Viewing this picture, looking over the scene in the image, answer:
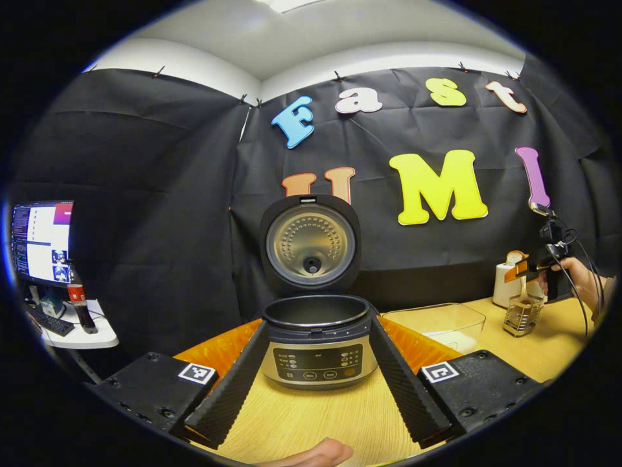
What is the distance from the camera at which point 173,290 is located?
0.658 m

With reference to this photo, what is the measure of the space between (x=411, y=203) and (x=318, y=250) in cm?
40.9

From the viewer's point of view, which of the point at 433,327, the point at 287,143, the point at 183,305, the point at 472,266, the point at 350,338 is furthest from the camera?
the point at 287,143

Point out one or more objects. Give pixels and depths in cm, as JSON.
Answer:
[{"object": "rice cooker", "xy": [318, 344], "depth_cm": 21.2}]

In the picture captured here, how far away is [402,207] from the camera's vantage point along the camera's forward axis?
0.636 metres

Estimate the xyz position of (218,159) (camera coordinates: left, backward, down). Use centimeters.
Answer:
(45.4, -87.4, -40.5)

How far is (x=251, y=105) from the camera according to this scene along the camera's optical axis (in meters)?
1.019

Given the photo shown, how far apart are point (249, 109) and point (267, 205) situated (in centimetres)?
78.9

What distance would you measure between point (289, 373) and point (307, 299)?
18.0cm

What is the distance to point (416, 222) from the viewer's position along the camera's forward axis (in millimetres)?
612

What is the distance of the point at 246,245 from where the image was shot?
85.5cm

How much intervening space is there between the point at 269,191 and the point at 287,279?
55.3cm

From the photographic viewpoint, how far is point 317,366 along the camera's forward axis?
206 mm

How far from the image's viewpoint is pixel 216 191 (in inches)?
33.65

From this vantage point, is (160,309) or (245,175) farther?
(245,175)

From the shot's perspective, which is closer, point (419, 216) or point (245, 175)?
point (419, 216)

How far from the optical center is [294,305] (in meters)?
0.359

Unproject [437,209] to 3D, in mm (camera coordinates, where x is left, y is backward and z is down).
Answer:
(-412, -577, -90)
